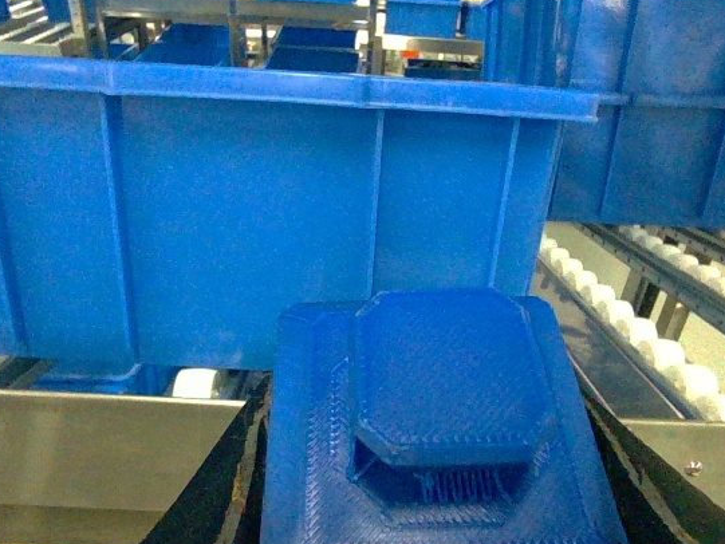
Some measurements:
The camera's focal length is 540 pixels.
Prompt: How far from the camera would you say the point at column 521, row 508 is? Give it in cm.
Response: 6.3 cm.

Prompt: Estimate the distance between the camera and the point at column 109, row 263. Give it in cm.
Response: 29.0 cm.

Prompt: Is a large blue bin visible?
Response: Yes.

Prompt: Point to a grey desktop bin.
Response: Grey desktop bin not found.

